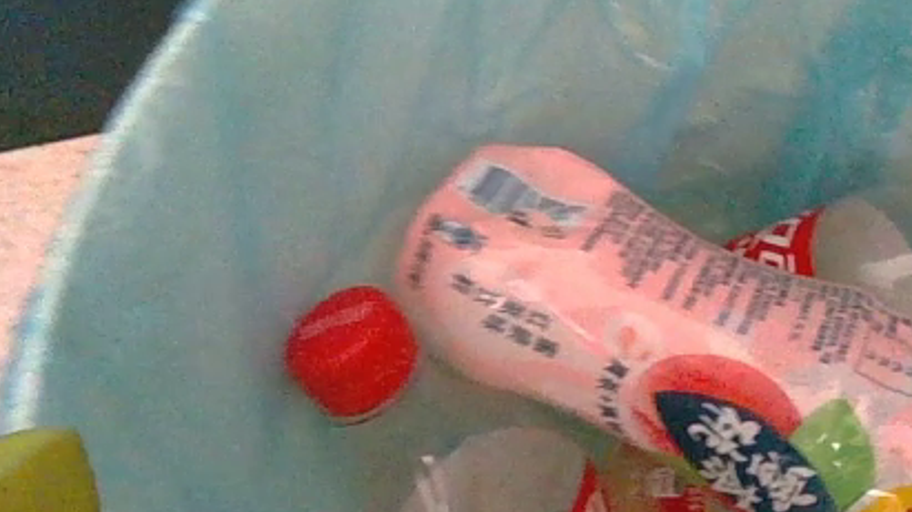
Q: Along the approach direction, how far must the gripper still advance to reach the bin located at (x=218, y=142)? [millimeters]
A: Roughly 84 millimeters.
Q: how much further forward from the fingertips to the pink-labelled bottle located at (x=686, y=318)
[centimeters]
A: 10.8 centimeters.
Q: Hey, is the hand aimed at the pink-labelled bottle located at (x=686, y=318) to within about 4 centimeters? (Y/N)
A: N.
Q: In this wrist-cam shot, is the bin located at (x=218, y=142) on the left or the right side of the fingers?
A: Pretty sure it's left.
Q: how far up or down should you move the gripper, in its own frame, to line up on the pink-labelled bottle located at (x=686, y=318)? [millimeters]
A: It's 61 millimeters down in the gripper's frame.
